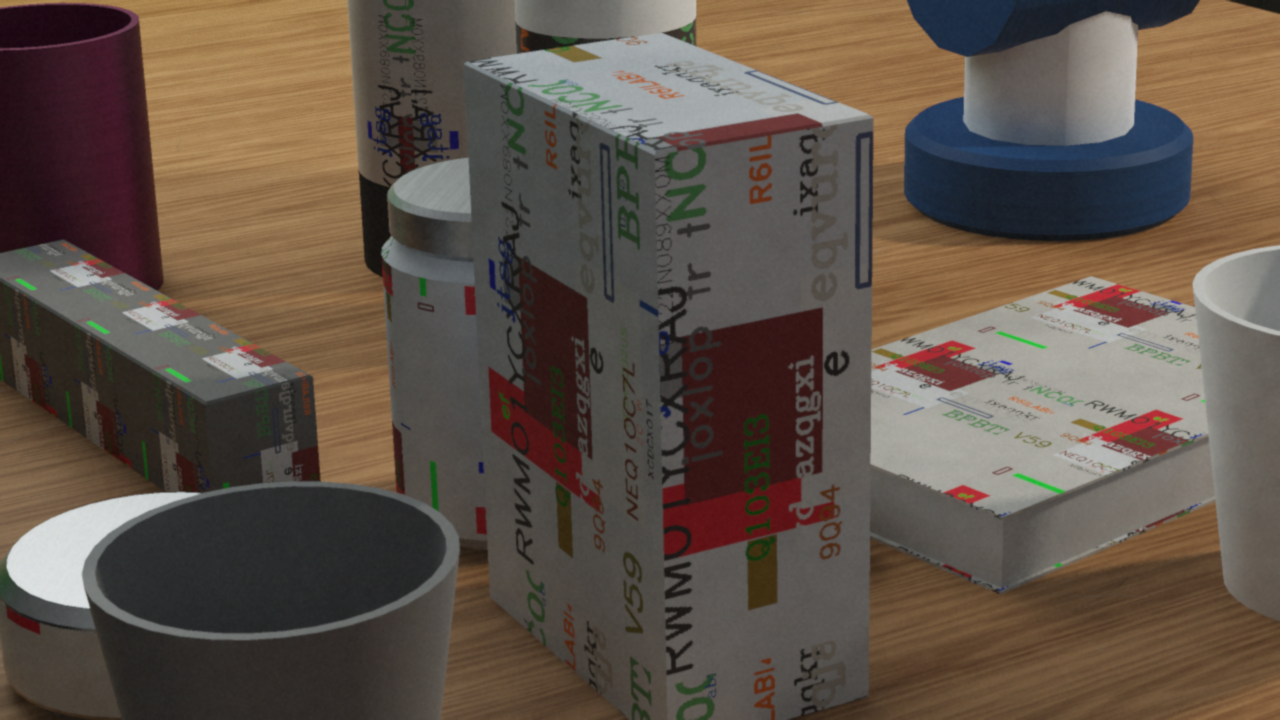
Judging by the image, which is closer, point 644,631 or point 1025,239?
point 644,631

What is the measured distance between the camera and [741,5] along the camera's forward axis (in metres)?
1.490

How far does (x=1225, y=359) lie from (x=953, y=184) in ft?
1.218

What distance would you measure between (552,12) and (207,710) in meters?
0.413

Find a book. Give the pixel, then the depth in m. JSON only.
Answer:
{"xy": [1038, 432], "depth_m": 0.792}

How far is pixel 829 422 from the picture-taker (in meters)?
0.649

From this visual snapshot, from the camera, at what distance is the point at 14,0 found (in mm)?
1552

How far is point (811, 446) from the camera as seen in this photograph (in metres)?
0.649

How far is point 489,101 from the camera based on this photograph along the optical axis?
680mm

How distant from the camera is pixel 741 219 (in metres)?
0.617

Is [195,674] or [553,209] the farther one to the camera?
[553,209]

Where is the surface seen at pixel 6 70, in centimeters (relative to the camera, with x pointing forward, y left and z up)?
(95.5, 23.9, 10.9)

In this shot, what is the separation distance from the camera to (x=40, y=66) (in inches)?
37.63

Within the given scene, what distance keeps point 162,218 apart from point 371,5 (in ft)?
0.596

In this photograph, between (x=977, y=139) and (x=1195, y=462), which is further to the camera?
(x=977, y=139)

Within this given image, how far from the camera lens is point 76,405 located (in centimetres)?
87.2

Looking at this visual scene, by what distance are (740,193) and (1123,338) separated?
0.294m

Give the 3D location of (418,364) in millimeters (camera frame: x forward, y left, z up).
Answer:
(761, 67, -1)
